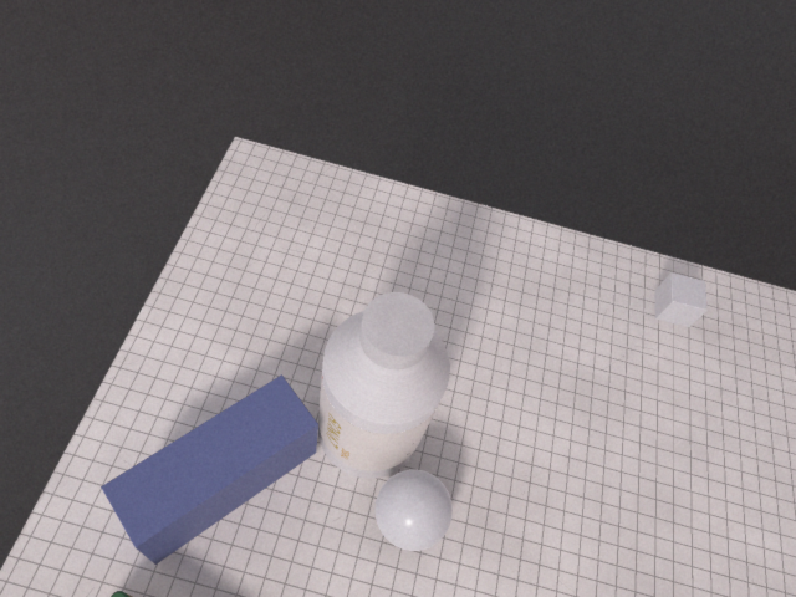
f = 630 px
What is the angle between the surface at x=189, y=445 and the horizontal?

0 degrees

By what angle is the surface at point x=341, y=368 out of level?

57 degrees

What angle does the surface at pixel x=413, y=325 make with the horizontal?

0 degrees

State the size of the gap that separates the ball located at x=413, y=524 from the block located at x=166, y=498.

4 centimeters

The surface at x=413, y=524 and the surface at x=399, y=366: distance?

9 centimeters

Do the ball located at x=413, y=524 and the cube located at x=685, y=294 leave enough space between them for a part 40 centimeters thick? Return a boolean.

false

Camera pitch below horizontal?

58 degrees

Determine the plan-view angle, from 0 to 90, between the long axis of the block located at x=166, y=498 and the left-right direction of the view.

38 degrees

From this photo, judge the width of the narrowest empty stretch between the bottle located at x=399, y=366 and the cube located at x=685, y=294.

18 centimeters

